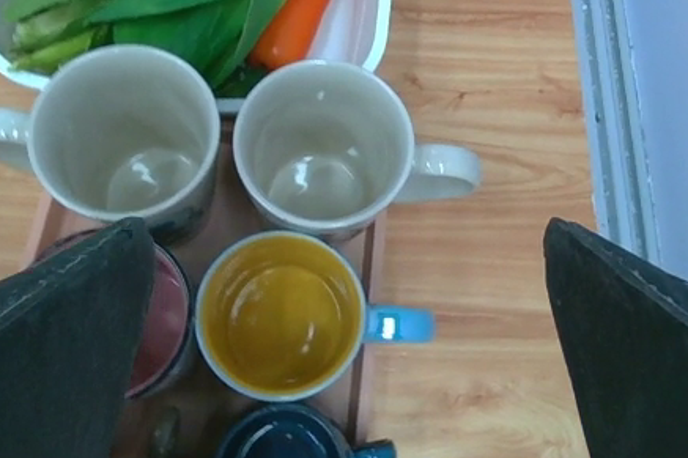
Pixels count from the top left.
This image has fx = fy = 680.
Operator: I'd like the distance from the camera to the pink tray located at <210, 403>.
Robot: 43.1 centimeters
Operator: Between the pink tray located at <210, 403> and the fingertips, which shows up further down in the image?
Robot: the pink tray located at <210, 403>
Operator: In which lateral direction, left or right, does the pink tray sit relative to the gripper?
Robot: left
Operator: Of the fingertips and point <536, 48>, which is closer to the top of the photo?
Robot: point <536, 48>
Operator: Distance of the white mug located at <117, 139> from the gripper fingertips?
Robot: 30.8 centimeters
